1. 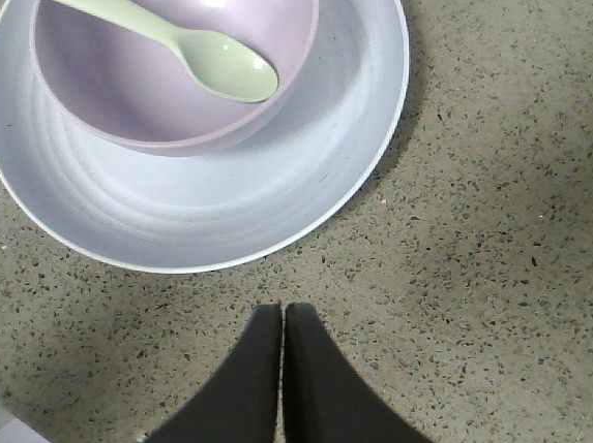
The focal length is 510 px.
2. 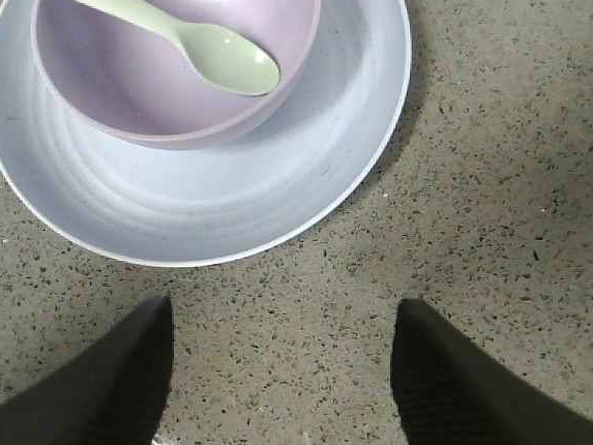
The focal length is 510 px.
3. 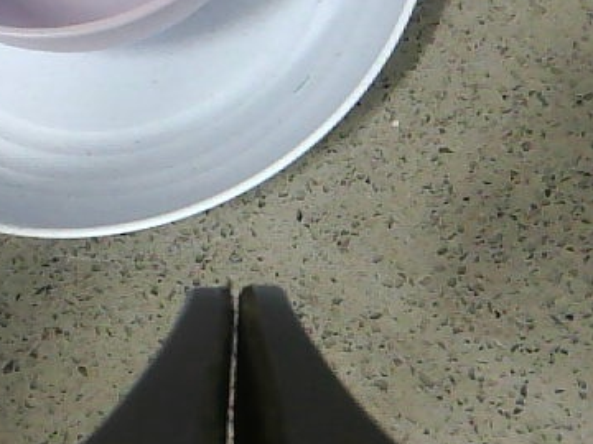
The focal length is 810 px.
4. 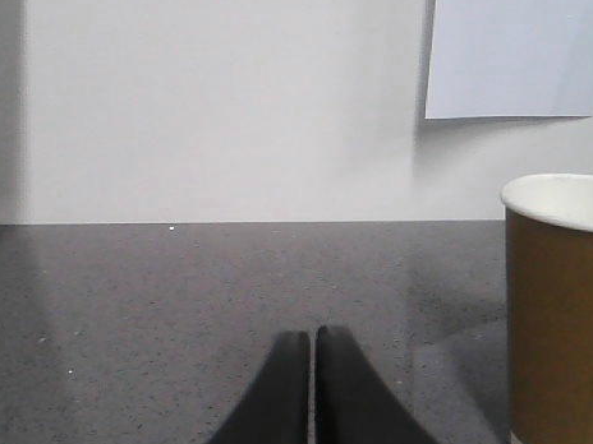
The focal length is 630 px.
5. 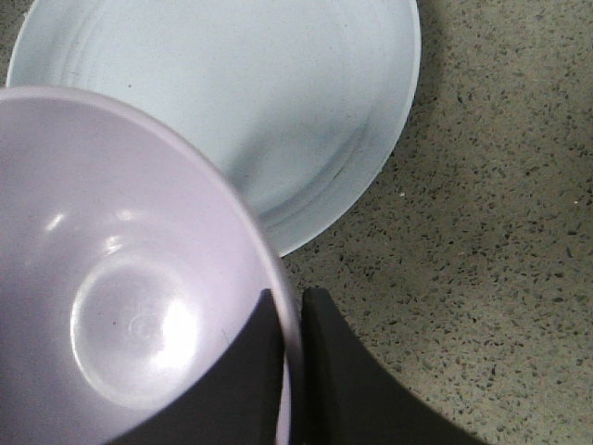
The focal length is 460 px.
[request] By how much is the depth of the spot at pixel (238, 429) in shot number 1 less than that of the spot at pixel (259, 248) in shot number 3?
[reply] 190 mm.
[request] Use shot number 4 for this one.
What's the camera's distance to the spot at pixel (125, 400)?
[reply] 345 mm.
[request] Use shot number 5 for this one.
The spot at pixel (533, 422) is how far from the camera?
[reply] 193 mm.
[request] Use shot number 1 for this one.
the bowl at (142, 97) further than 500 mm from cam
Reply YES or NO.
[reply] NO.
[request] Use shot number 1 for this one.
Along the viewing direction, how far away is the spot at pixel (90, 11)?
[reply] 244 mm.
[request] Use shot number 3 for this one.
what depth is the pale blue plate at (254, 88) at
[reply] 258 mm.
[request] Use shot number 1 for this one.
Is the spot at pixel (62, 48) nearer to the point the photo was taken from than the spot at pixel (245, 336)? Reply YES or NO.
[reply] NO.
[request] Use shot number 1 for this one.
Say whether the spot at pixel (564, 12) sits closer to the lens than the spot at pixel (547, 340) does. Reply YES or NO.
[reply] NO.
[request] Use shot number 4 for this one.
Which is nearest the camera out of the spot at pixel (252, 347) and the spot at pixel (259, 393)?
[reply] The spot at pixel (259, 393).
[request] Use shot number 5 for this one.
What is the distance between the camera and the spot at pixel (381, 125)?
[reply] 208 mm.
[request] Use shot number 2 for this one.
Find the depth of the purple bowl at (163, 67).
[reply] 282 mm.
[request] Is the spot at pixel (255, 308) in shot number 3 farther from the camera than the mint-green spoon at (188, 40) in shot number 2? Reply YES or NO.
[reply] NO.
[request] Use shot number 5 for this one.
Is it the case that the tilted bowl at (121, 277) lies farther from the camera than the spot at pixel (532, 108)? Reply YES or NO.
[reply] NO.
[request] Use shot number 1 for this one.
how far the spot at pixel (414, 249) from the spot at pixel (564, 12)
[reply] 161 mm.
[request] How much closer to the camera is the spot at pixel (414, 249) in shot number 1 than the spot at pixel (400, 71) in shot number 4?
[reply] 371 mm.
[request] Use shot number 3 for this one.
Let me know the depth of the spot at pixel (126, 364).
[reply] 256 mm.
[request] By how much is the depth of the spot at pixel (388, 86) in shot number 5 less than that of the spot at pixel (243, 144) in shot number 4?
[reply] 424 mm.
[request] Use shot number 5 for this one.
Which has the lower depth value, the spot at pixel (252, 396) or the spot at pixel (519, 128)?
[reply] The spot at pixel (252, 396).
